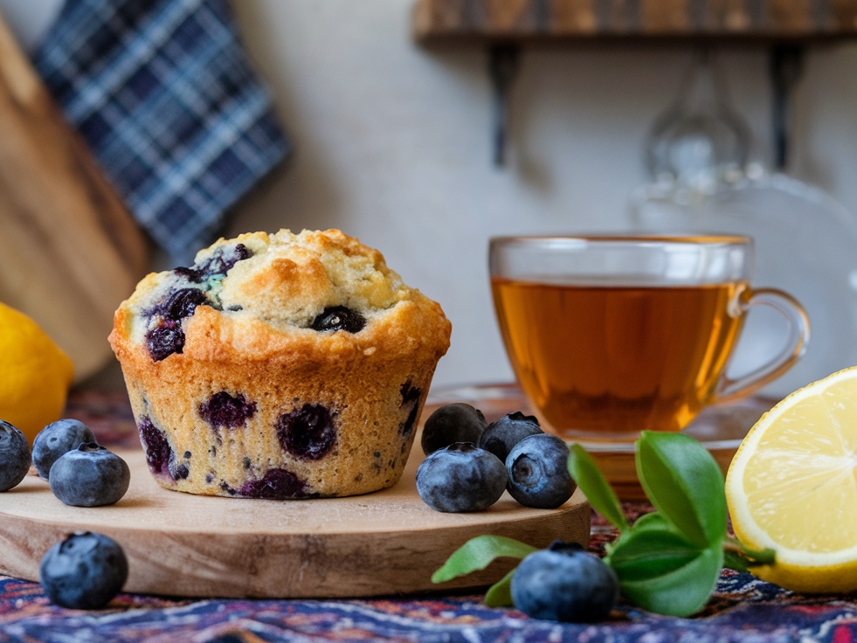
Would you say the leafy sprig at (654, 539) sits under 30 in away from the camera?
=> Yes
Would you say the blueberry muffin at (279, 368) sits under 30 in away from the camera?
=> Yes
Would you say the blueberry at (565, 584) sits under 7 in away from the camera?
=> No
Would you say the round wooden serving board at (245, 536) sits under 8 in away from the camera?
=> No
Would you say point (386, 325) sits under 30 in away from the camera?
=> Yes
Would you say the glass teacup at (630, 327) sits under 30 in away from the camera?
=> Yes
